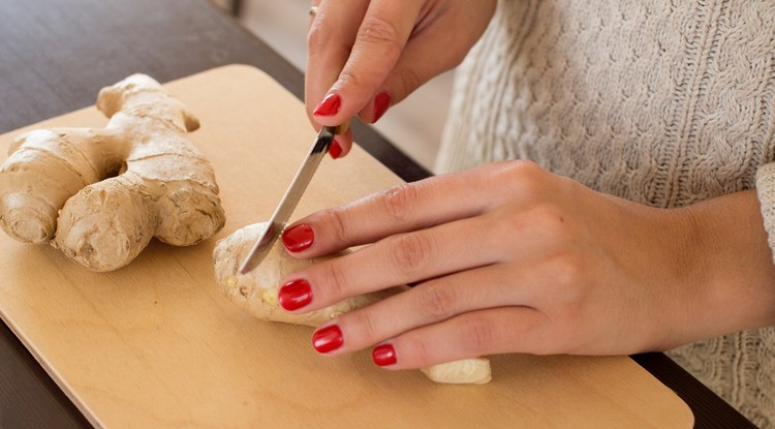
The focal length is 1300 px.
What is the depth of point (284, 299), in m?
0.479
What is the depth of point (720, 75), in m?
0.565
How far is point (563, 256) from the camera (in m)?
0.480
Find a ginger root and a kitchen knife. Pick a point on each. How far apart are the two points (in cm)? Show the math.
Ginger root: at (269, 308), depth ≈ 49.0 cm
Kitchen knife: at (291, 196), depth ≈ 49.4 cm
Offset in the image plane ≈ 4.3 cm
Depth offset = 49.4 − 49.0 = 0.4 cm
Distance = √(offset in the image plane² + depth offset²) = √(4.3² + 0.4²) = 4.3 cm
